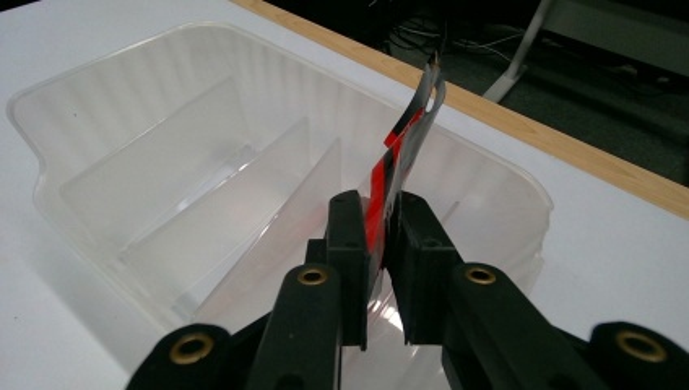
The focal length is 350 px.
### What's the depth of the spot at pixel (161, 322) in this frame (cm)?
19.7 centimetres.

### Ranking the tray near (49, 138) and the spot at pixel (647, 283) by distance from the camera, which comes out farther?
The spot at pixel (647, 283).

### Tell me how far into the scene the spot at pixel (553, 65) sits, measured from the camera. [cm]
168.7 centimetres.

